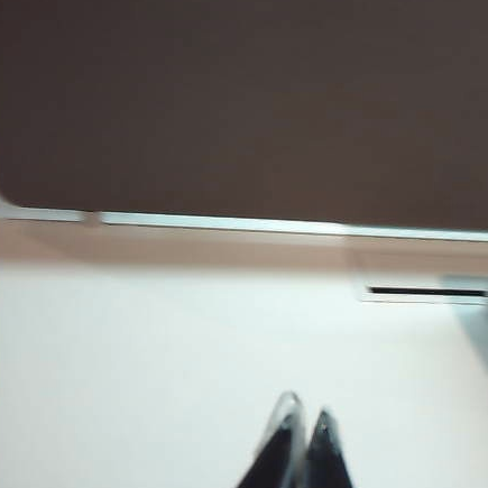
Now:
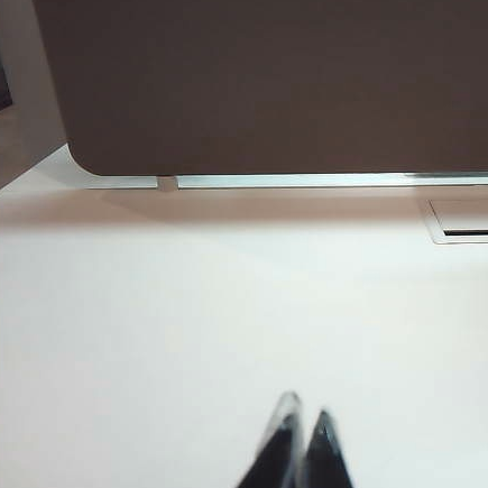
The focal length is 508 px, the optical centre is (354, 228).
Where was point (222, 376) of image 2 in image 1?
[137, 445]
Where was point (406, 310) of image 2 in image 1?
[326, 373]
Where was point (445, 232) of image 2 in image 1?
[371, 289]
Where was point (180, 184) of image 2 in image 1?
[105, 219]
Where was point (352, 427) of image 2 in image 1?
out of view
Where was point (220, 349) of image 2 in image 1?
[137, 414]
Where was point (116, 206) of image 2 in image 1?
[35, 242]
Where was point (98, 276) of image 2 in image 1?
[11, 324]
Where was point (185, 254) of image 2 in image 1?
[107, 302]
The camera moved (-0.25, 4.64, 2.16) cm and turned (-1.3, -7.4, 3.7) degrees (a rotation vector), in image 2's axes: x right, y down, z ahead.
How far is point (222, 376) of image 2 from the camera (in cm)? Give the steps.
Match in image 1: (137, 445)
Lens distortion: small
Corrected for the turn = (137, 445) rotated by (1.3, 7.4, -3.7) degrees = (226, 433)
Parallax in y = 433 - 376 = 57 px
Pixels from centre = 433 - 228 = 205 px
Depth = (focal length · move down - pixels from centre · move ahead) / parallax = (508 · 4.64 - 205 · 2.16) / 57 = (2357.12 - 442.8) / 57 = 1914.32 / 57 = 33.6 cm
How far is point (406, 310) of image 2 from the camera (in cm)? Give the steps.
Match in image 1: (326, 373)
Lens distortion: small
Corrected for the turn = (326, 373) rotated by (1.3, 7.4, -3.7) degrees = (401, 360)
Parallax in y = 360 - 310 = 50 px
Pixels from centre = 360 - 228 = 132 px
Depth = (focal length · move down - pixels from centre · move ahead) / parallax = (508 · 4.64 - 132 · 2.16) / 50 = (2357.12 - 285.12) / 50 = 2072 / 50 = 41.4 cm
